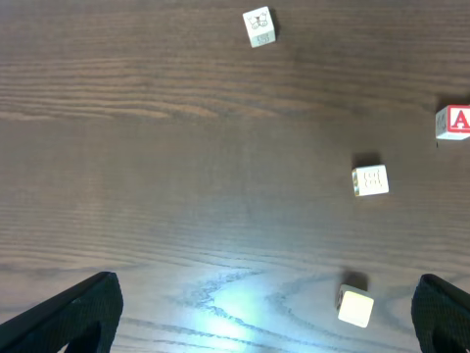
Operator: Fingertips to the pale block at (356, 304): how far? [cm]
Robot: 26.8 centimetres
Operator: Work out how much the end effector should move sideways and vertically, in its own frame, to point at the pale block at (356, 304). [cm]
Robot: right: 9.6 centimetres, then down: 18.8 centimetres
